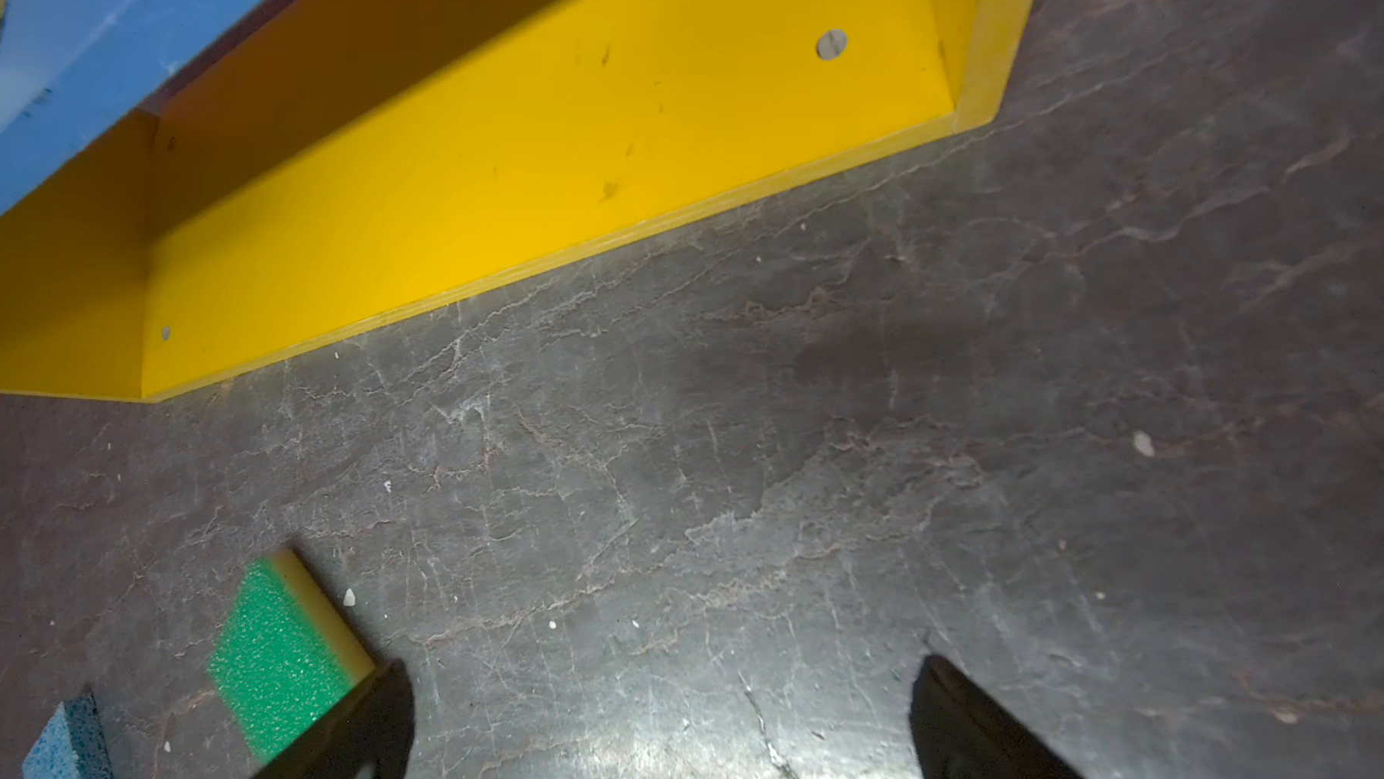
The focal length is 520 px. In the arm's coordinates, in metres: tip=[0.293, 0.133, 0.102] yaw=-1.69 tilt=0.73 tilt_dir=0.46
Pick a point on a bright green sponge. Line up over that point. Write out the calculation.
Bright green sponge: at (289, 657)
Spot straight below the gripper: (776, 595)
Offset right in the picture ≈ -0.229 m
Offset up in the picture ≈ -0.045 m
Picture right, in the arm's axes = (cos(yaw), sin(yaw)) = (cos(-1.69), sin(-1.69)) = (-0.119, -0.993)
Picture up, in the arm's axes = (-sin(yaw), cos(yaw)) = (0.993, -0.119)
Move = offset right × picture right + offset up × picture up = -0.229 × (-0.119, -0.993) + (-0.045) × (0.993, -0.119) = (-0.017, 0.233) m
Goal = tip + move = (0.293, 0.133) + (-0.017, 0.233) = (0.276, 0.366) m
Distance to move = √((-0.017)² + 0.233²) = 0.234 m
Lined up before the move (within 0.02 m)? 0.234 ≥ 0.02, so no
